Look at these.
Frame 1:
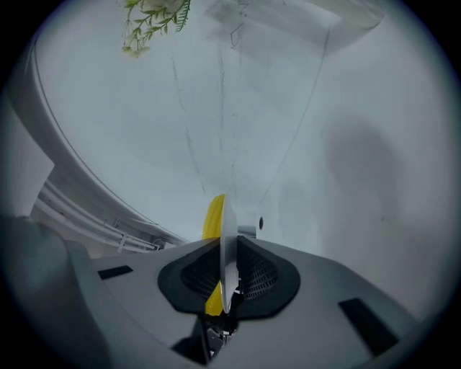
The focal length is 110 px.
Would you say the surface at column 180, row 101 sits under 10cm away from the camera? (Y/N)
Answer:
N
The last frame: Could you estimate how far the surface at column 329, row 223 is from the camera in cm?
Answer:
12.7
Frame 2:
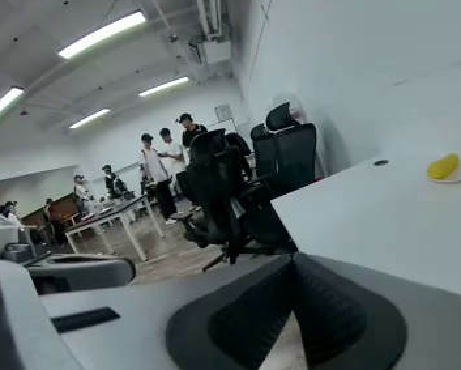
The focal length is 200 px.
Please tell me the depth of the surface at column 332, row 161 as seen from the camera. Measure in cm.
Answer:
137.4
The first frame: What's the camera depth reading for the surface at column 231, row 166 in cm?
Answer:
38.8
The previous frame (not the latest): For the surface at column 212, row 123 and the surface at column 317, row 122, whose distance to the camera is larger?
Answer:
surface at column 212, row 123
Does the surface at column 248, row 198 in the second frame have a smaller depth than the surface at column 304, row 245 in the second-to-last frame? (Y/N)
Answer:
N
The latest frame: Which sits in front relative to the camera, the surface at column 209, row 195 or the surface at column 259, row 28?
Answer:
surface at column 209, row 195
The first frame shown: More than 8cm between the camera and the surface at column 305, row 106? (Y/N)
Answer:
Y
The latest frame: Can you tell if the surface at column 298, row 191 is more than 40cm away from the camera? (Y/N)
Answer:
Y
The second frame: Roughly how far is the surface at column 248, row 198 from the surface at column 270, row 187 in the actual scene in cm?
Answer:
27.1
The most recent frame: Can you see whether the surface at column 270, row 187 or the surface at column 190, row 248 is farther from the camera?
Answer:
surface at column 190, row 248
